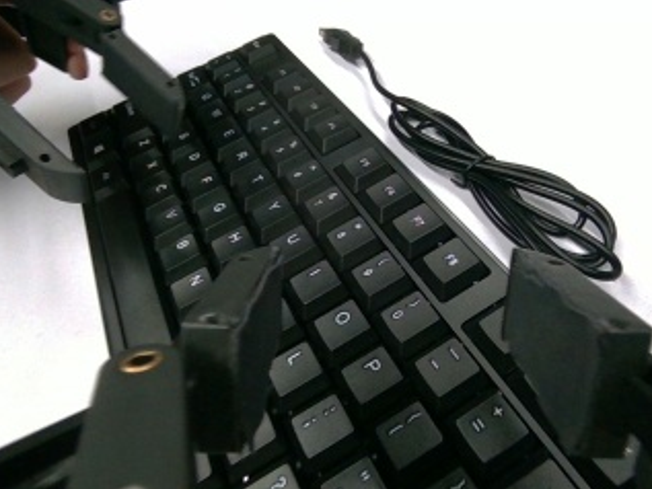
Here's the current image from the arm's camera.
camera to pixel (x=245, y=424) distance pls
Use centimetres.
6.8 cm

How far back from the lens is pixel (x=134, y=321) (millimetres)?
161 mm

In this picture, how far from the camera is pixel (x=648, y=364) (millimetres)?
65 mm

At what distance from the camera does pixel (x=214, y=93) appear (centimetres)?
23.5 cm

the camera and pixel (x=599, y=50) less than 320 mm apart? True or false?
true

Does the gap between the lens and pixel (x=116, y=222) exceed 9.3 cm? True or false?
true

